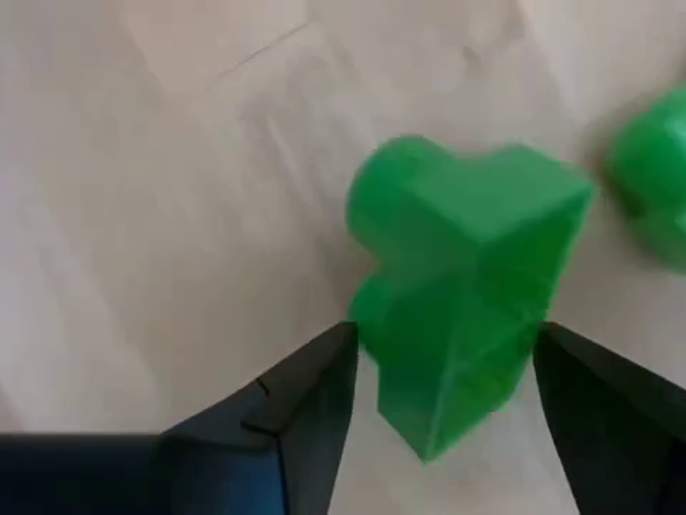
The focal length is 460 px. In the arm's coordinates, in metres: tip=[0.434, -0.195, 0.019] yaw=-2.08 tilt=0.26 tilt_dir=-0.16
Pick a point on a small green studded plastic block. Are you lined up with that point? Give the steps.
Small green studded plastic block: pixel (453, 292)
Where the gripper would land: (449, 337)
Gap right in the image ≈ 0.000 m
Gap up in the image ≈ 0.016 m
Image right, in the arm's axes = (cos(yaw), sin(yaw)) = (cos(-2.08), sin(-2.08)) = (-0.487, -0.873)
Image up, in the arm's axes = (-sin(yaw), cos(yaw)) = (0.873, -0.487)
Move = gap right · image right + gap up · image up = 0.000 · (-0.487, -0.873) + 0.016 · (0.873, -0.487) = (0.014, -0.008) m
New position = tip + move = (0.434, -0.195) + (0.014, -0.008) = (0.448, -0.203) m
Length of the move = √(0.014² + (-0.008)²) = 0.016 m
Lined up (within 0.02 m)? 0.016 < 0.02, so yes
